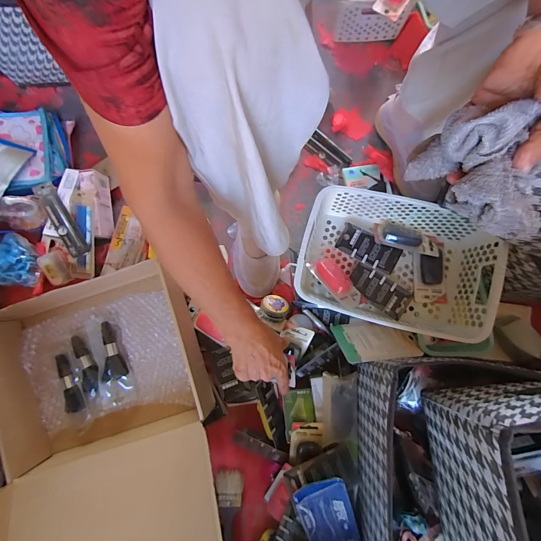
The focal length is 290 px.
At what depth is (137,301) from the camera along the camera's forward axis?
21.34 inches

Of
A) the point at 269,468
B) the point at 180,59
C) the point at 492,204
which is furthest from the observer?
the point at 269,468

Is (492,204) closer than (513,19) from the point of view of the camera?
Yes

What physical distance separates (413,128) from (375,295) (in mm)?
333

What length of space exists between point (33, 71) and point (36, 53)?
0.184 ft

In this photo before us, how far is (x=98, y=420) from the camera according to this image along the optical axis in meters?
0.518

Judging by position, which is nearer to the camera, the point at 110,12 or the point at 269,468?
the point at 110,12

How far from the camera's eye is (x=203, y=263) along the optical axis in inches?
12.55

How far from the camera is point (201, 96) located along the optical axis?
212mm

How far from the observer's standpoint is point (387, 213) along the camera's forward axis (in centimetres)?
50.6

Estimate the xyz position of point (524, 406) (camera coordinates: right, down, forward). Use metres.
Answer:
(0.225, 0.121, 0.255)

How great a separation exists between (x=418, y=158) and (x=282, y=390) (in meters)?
0.363

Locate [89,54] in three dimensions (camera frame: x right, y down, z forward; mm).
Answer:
(-107, -127, 170)

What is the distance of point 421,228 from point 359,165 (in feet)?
0.700

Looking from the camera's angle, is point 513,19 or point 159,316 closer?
point 513,19

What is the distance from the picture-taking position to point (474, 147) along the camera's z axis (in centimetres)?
22.6

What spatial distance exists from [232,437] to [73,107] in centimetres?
79.5

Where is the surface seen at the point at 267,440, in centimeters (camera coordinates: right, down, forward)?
(-0.6, 29.3, 49.6)

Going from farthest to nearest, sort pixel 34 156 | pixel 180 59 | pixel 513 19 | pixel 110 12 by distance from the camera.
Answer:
pixel 34 156 > pixel 513 19 > pixel 180 59 > pixel 110 12

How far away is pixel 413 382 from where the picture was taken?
1.425 ft

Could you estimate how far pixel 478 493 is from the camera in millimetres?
256

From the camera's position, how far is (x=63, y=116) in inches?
25.87

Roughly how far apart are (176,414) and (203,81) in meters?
0.493
